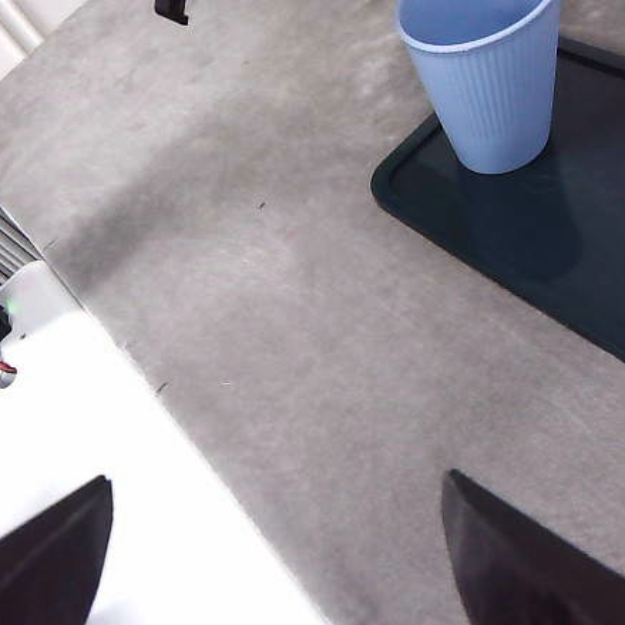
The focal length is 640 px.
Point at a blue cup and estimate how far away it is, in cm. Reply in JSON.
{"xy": [483, 53], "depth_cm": 31.3}
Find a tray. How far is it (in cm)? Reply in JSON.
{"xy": [578, 231], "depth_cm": 35.9}
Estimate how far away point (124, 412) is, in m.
0.447
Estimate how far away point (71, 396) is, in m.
0.475
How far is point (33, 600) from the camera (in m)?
0.091
